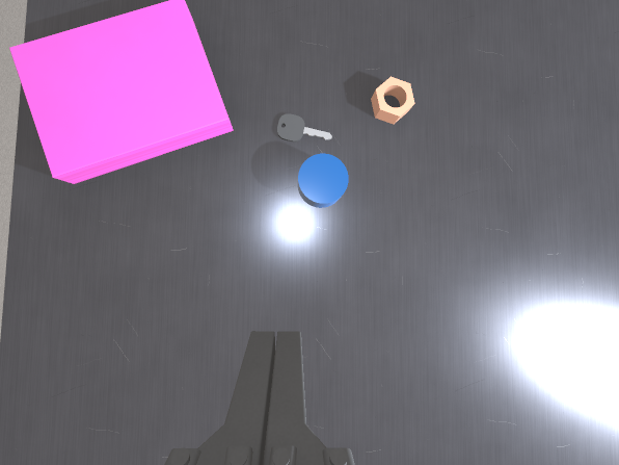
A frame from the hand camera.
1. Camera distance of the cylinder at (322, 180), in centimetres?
25.0 cm
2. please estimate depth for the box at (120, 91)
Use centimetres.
24.6 cm
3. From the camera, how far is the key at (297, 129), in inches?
10.8 in
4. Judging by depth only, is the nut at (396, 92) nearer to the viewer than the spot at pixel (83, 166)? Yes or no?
no
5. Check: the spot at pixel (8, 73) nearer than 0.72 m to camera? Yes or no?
no
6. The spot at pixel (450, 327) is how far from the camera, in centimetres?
27.4 cm
